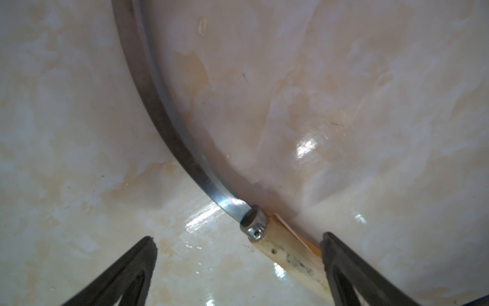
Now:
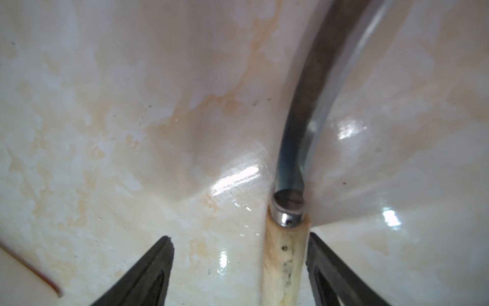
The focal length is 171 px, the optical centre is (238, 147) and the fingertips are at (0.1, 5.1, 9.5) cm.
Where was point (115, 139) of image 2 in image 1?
[70, 207]
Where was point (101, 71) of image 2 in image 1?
[55, 153]
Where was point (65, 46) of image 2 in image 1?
[21, 137]
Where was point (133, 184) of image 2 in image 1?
[90, 245]
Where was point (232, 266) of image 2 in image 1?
[196, 304]
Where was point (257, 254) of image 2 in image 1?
[215, 287]
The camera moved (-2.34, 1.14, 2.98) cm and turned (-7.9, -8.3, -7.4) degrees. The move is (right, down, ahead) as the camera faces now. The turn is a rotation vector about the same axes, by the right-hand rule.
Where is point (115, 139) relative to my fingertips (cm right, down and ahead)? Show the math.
Same point in image 1: (70, 207)
Lens distortion: small, but non-square pixels can throw off triangulation
Depth by eye: about 10.6 cm
Right of the camera = (x - centre x) * depth / focal length = (115 - 238) * 10.6 / 171 = -7.6 cm
Down from the camera = (y - centre y) * depth / focal length = (139 - 147) * 10.6 / 171 = -0.5 cm
From the fingertips = (right, down, depth) - fingertips = (-7.6, -0.5, 10.6) - (0.1, 5.1, 9.5) = (-7.7, -5.6, 1.1) cm
Between the fingers? no
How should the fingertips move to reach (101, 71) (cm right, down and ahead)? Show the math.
Same point in image 1: (55, 153)
Lens distortion: small, but non-square pixels can throw off triangulation
Depth by eye: about 8.9 cm
Right of the camera: about -7.2 cm
Down from the camera: about -3.7 cm
From the fingertips = (right, down, depth) - fingertips = (-7.2, -3.7, 8.9) - (0.1, 5.1, 9.5) = (-7.3, -8.8, -0.6) cm
Between the fingers? no
